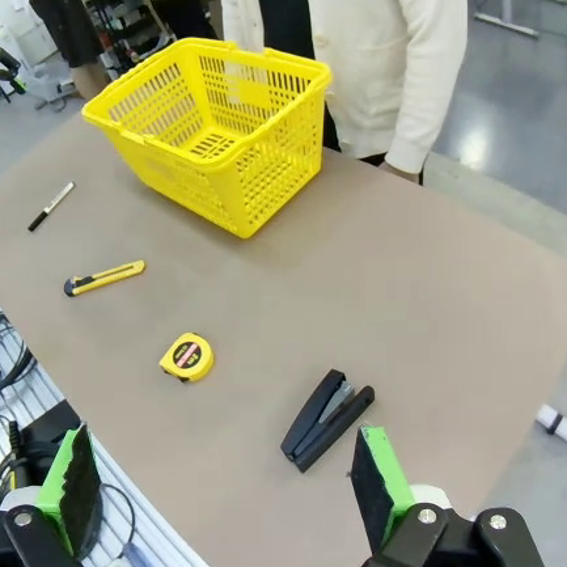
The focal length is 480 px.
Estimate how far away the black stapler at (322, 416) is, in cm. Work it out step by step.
Real size ≈ 5.3 cm
Opposite edges: (307, 402), (342, 434)
Apparent size = √((342 - 307)² + (434 - 402)²) = 47 px
Depth = focal length · real size / apparent size = 480 · 5.3 / 47 = 54.1 cm
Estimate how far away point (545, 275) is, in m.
0.538
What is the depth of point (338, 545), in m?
0.441
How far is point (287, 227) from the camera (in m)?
0.713
